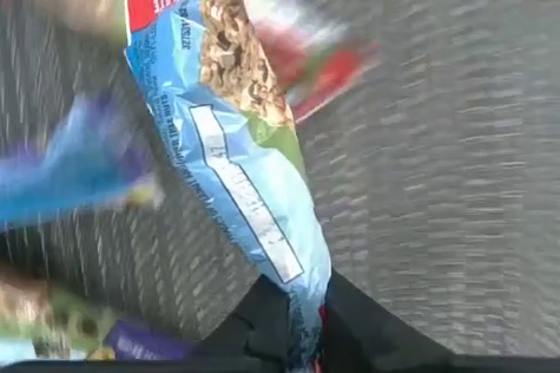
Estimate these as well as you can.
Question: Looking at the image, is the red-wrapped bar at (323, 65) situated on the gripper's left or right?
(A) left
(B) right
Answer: B

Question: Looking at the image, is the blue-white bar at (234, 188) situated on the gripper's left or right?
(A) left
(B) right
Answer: A

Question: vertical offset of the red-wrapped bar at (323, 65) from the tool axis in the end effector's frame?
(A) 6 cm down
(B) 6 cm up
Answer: B

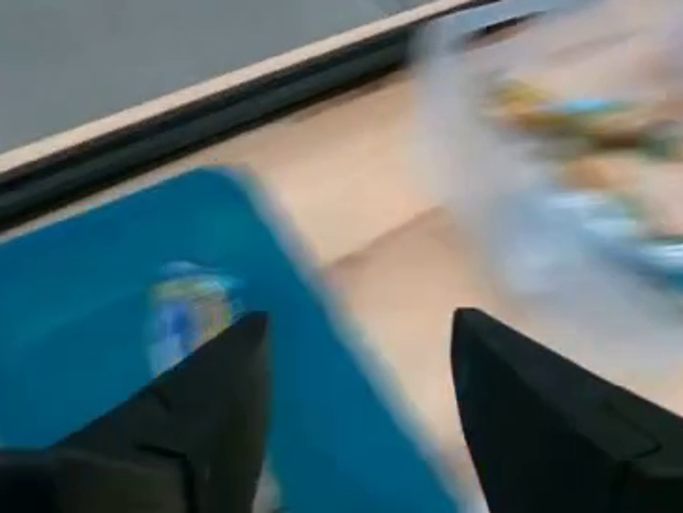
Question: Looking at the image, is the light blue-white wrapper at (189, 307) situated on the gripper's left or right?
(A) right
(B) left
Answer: B

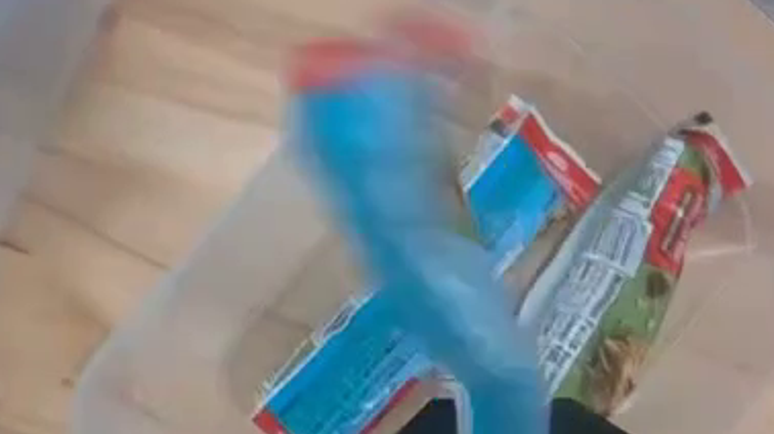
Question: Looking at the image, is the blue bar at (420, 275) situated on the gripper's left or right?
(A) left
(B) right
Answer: A

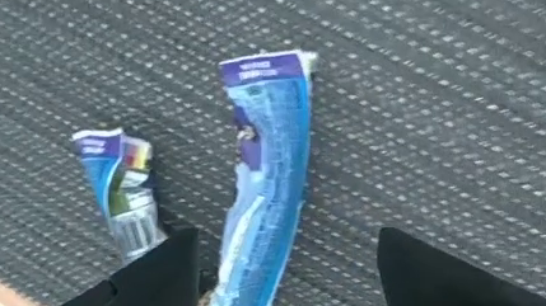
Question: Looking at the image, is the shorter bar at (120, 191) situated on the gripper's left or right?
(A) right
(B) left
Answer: B

